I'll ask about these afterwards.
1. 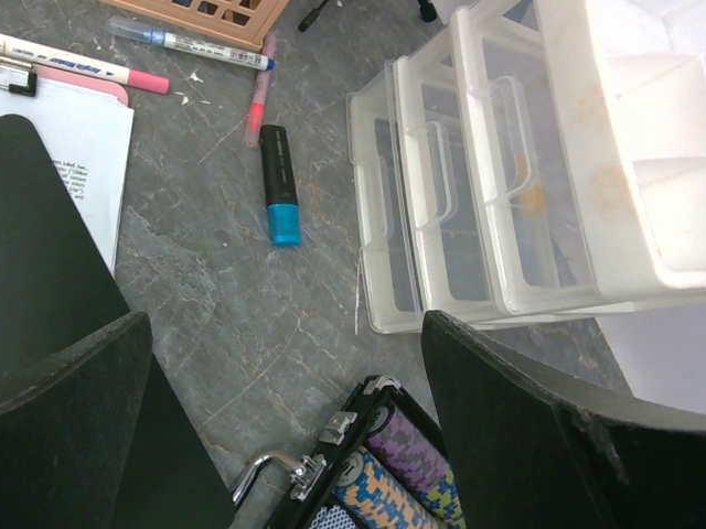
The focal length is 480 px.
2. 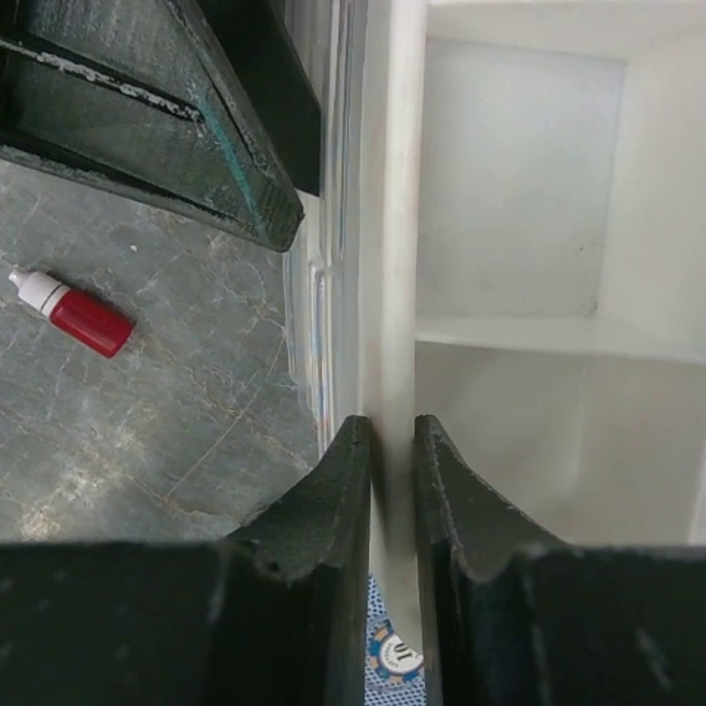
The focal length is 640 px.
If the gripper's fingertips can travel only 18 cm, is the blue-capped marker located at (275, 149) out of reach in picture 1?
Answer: Yes.
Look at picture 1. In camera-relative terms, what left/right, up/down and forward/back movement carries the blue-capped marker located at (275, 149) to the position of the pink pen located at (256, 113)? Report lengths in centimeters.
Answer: Left 1.6 cm; up 3.1 cm; forward 0.0 cm.
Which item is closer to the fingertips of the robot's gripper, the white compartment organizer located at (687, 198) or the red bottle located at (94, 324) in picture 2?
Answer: The white compartment organizer.
